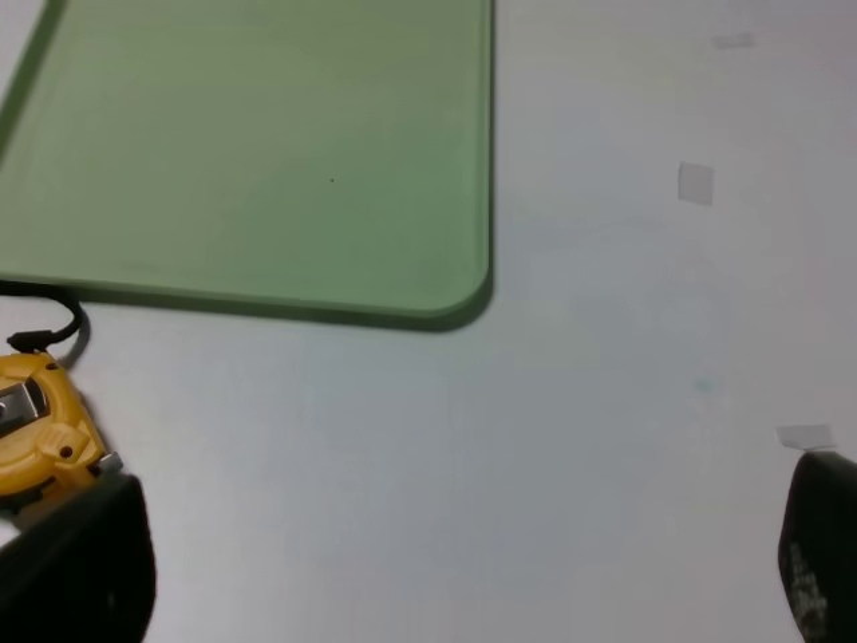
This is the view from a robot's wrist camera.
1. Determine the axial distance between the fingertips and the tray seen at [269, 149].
36 cm
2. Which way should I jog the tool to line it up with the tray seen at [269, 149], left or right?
left
